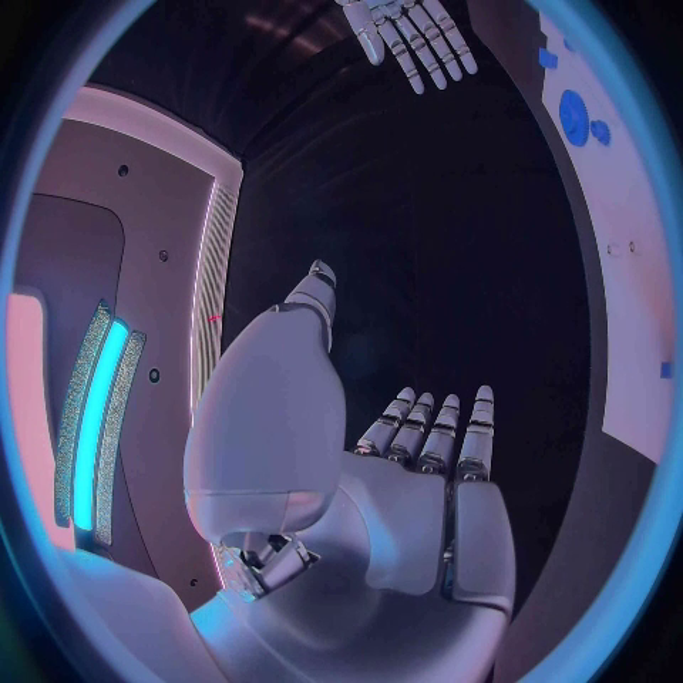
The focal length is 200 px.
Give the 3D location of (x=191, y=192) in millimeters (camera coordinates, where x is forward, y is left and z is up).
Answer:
(1035, 1190, 926)

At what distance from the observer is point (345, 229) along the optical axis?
0.641 meters

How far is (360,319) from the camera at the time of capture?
0.604 meters

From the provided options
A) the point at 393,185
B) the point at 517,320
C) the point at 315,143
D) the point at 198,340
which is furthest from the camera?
the point at 198,340

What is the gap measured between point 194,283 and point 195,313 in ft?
0.573

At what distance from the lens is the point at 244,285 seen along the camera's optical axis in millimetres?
1031

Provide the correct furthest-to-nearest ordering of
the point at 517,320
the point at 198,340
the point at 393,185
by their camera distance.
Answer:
the point at 198,340 > the point at 393,185 > the point at 517,320

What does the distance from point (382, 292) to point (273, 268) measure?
1.869 ft

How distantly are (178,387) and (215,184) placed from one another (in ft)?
4.221

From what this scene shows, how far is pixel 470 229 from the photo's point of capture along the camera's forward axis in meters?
0.419

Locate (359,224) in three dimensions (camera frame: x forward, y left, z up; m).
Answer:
(0.610, -0.049, 0.322)

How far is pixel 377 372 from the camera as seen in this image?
0.572 m

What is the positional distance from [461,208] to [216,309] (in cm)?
144.6

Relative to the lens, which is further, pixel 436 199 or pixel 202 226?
pixel 202 226

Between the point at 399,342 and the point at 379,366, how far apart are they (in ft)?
0.276

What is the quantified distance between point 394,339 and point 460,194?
0.396 metres

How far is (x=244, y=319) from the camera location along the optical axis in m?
1.010

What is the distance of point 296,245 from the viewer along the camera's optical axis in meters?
0.779

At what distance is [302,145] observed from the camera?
0.798m

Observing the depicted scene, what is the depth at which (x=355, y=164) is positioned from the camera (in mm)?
622

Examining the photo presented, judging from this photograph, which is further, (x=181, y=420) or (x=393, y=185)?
(x=181, y=420)

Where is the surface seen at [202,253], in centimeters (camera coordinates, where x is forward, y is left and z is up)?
(112.8, 104.0, 51.6)

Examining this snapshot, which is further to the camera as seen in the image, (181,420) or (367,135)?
(181,420)
